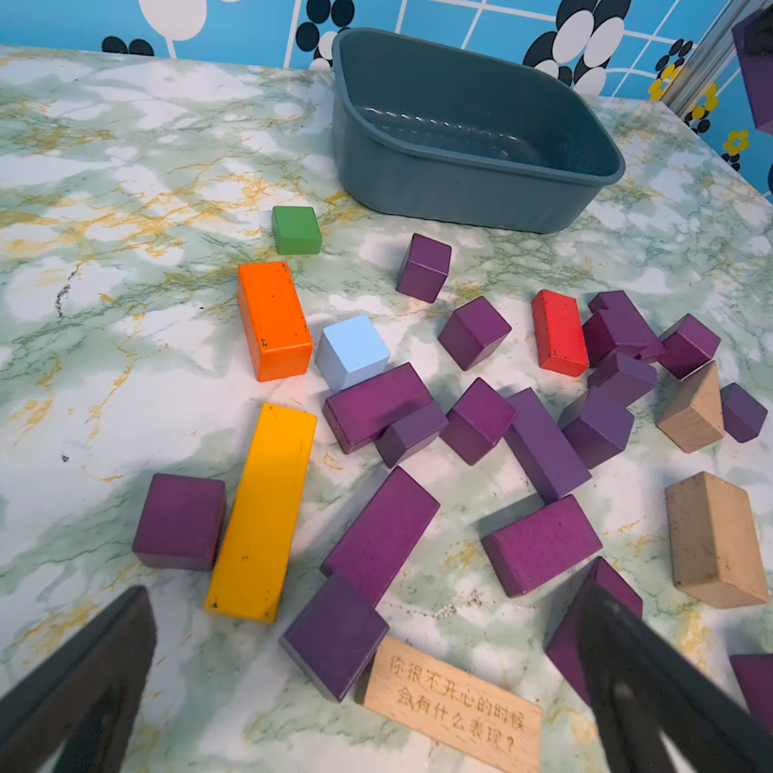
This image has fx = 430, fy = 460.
Question: If the gripper traveled in a straight line from the camera to each object, which trip would be longer, the purple cube at <333, 637> or the green cube at <294, 223>?
Answer: The green cube.

Question: If the camera may only move in a straight line, which of the purple cube at <333, 637> or the green cube at <294, 223> is the longer trip to bump?
Answer: The green cube.

Question: To get closer to the green cube at <294, 223>, which way should the gripper slide sideways in the camera's view, left or right?
Answer: Left.

